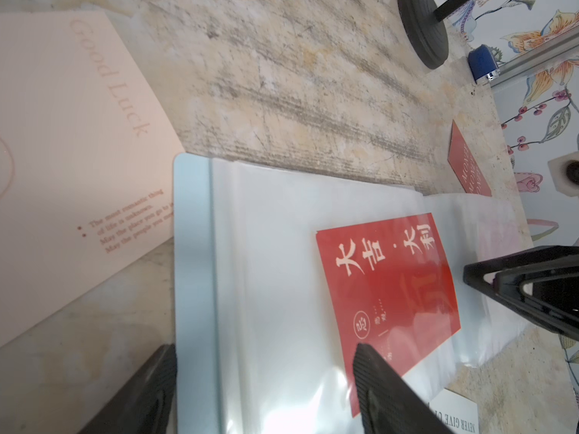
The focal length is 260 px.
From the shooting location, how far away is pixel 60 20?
91mm

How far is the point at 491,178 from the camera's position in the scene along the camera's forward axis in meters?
0.474

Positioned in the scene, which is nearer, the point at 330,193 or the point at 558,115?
the point at 330,193

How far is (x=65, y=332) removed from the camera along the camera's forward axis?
0.077 meters

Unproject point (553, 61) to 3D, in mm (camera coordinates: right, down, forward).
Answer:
(586, -326, 627)

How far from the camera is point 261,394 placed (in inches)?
4.19

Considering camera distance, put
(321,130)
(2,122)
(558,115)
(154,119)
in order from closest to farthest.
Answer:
1. (2,122)
2. (154,119)
3. (321,130)
4. (558,115)

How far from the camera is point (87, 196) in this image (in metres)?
0.086

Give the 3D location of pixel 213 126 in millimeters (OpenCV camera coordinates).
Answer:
(-39, -43, 127)

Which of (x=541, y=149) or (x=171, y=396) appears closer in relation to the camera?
(x=171, y=396)

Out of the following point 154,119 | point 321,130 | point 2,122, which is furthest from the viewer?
point 321,130

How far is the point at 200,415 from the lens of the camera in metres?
0.094

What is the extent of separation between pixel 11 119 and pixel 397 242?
20.3 cm

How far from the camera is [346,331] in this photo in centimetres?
13.9

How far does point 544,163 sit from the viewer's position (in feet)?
2.095

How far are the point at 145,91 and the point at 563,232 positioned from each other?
0.829 m

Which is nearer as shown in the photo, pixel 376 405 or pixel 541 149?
pixel 376 405

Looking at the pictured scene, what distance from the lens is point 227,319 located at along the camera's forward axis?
10.5cm

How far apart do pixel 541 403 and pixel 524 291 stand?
326mm

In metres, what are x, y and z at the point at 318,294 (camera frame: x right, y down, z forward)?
(0.014, 0.037, 0.134)

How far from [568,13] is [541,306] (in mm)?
660

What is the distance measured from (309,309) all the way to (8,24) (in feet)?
0.517

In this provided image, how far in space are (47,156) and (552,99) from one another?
896 millimetres
